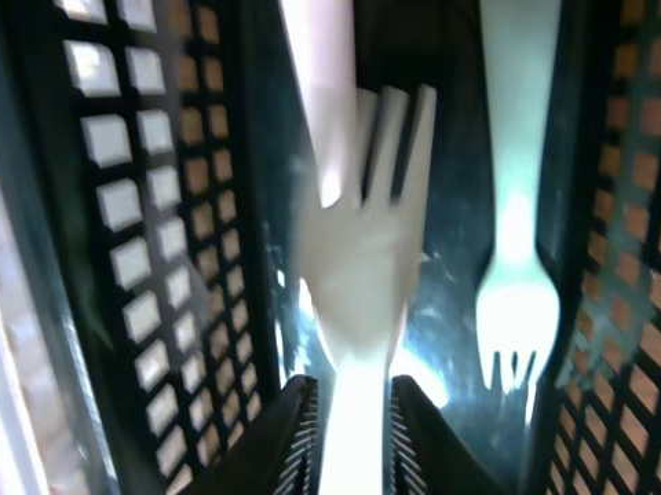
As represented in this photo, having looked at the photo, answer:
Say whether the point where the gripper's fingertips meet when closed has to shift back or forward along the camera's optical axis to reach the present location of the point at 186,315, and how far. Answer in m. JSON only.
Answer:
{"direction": "forward", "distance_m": 0.018}

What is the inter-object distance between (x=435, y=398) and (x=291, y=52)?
130 millimetres

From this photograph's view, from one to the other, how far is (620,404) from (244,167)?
0.126 m

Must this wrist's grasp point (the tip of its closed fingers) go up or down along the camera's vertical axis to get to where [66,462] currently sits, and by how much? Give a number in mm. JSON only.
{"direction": "down", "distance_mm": 67}

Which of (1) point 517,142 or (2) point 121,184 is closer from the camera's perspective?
(2) point 121,184

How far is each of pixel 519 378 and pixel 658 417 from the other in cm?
6.0

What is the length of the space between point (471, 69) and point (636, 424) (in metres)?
0.104

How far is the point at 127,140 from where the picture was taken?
3.55 inches

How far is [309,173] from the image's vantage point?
14.3 cm

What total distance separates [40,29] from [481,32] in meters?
0.104

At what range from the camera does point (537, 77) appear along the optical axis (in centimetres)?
12.0

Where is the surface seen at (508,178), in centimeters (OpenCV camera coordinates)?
(5.3, -2.1, 13.1)

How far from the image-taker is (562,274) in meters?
0.138

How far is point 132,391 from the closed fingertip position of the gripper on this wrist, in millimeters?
46

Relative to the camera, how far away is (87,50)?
0.079 metres

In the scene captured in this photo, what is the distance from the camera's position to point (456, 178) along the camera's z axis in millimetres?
138

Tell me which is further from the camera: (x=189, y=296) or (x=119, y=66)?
(x=189, y=296)

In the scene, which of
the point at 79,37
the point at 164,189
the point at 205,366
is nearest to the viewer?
the point at 79,37

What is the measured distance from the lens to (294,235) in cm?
15.1

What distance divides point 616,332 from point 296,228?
98mm

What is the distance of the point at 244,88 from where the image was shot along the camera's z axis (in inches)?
5.37

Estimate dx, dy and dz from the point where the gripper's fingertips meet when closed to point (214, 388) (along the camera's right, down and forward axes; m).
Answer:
(-0.037, 0.005, 0.032)

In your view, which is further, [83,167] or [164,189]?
[164,189]

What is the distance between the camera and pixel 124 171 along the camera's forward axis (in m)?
0.090

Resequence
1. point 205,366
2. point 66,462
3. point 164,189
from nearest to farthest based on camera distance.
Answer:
point 164,189 → point 205,366 → point 66,462

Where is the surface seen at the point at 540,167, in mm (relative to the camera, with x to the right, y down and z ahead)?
(62, -24, 127)

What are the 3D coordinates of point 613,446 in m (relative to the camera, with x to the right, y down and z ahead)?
(0.077, 0.054, 0.118)
